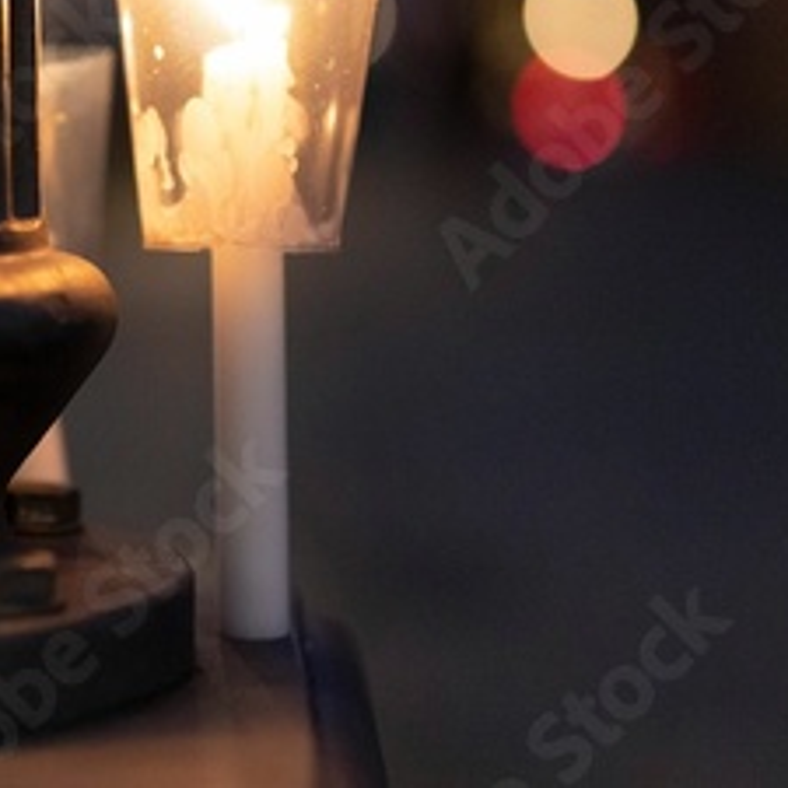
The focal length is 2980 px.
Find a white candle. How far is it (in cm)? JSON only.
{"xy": [253, 316], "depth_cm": 70.8}
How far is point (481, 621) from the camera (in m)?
1.045
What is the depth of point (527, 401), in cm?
106.1
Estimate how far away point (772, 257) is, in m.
1.053
